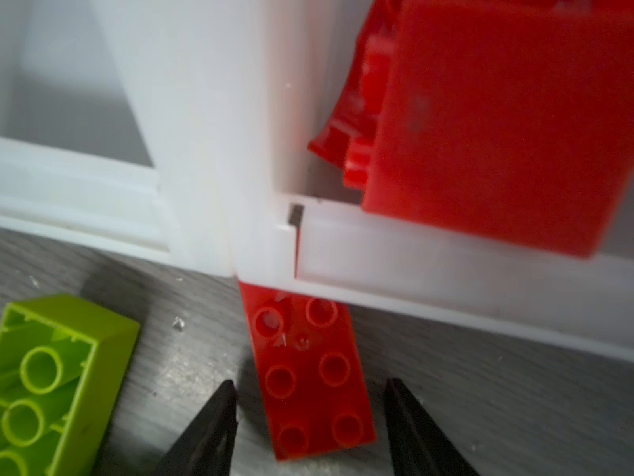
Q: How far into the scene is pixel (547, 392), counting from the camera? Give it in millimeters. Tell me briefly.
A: In this image, the depth of pixel (547, 392) is roughly 96 mm.
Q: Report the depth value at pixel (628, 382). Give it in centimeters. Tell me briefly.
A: In this image, the depth of pixel (628, 382) is roughly 9.6 cm.
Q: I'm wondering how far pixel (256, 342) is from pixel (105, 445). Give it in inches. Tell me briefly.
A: The distance of pixel (105, 445) from pixel (256, 342) is about 3.2 in.
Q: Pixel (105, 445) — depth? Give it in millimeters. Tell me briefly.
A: From where the picture was taken, pixel (105, 445) is about 101 mm away.
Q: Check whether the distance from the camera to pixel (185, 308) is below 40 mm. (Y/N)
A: N.
